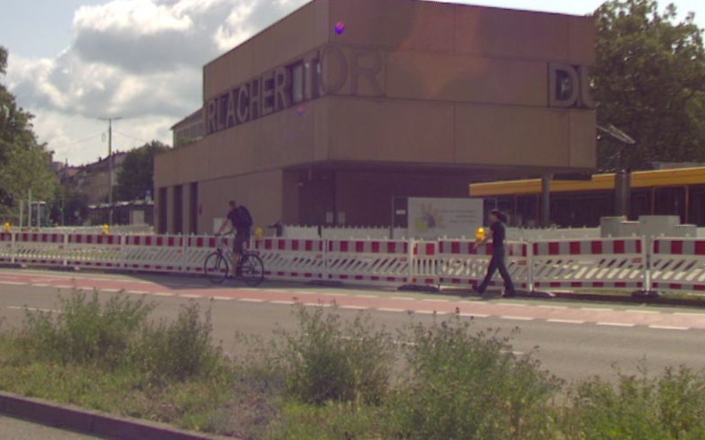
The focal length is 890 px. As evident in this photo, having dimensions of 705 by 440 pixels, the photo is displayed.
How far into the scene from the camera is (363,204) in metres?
29.1

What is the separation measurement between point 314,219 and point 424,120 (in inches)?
195

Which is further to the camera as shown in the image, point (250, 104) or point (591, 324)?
point (250, 104)

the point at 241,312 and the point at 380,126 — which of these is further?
the point at 380,126

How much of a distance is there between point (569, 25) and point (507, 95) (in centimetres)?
316

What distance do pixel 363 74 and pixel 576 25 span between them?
7.47 meters

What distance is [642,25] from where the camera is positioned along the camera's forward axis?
264ft

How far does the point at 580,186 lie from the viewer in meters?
35.3

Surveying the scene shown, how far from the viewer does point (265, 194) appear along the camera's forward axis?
29.3m

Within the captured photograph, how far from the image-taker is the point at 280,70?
1109 inches

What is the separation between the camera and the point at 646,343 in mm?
11296

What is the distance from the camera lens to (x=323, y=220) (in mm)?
28698

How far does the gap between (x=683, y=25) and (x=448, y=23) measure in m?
56.3

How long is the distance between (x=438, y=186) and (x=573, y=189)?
7325 mm

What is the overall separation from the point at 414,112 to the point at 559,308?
11.5m

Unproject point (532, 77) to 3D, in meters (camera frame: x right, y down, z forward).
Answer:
(5.37, -4.21, 27.63)

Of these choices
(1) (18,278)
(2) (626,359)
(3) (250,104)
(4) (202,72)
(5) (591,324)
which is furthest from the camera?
(4) (202,72)

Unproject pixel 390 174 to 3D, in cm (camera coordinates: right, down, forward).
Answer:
(119, -144, 2903)

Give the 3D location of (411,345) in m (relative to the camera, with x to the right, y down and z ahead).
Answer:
(0.68, 1.46, 10.91)

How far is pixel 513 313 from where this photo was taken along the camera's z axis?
1449 centimetres

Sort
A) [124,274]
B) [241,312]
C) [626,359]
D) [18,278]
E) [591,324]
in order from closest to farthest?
1. [626,359]
2. [591,324]
3. [241,312]
4. [18,278]
5. [124,274]

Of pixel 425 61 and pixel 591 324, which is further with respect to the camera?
pixel 425 61

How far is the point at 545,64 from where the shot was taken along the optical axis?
2788 cm
